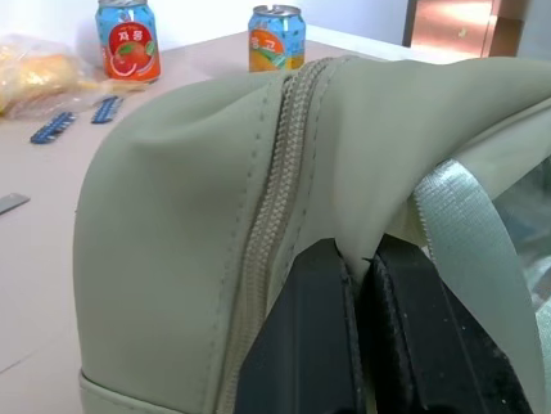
> Is point (357, 216) at a shallower depth than point (201, 304)?
yes
> Is point (121, 111) at a shallower depth than the zipper seen at (270, 211)?
no
> Is point (226, 295) at a shallower depth than point (4, 358)?
yes
